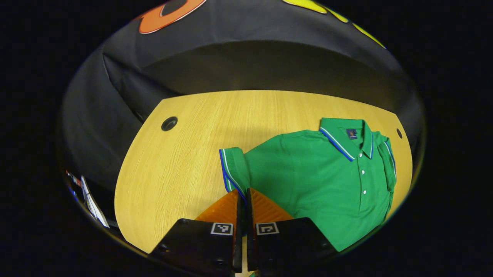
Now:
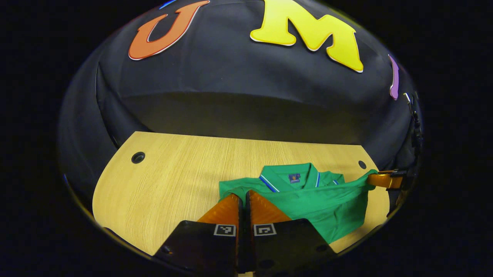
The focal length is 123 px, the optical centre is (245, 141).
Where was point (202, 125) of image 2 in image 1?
[244, 77]
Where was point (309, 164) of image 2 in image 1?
[361, 121]
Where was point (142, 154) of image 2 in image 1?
[174, 118]
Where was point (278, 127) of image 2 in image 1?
[328, 80]
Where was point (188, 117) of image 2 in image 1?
[226, 70]
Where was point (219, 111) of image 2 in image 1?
[265, 60]
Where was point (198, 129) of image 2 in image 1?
[240, 82]
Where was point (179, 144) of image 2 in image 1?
[218, 101]
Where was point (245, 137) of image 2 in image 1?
[293, 90]
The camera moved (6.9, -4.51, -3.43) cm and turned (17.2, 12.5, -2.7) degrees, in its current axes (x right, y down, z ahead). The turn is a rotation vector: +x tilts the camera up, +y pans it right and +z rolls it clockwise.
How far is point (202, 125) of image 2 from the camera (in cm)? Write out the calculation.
In image 1: (244, 77)
Lens distortion: too large to triangulate
Depth by eye ≈ 36.0 cm
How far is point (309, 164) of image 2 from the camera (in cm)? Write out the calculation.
In image 1: (361, 121)
Lens distortion: too large to triangulate
Depth by eye ≈ 31.2 cm
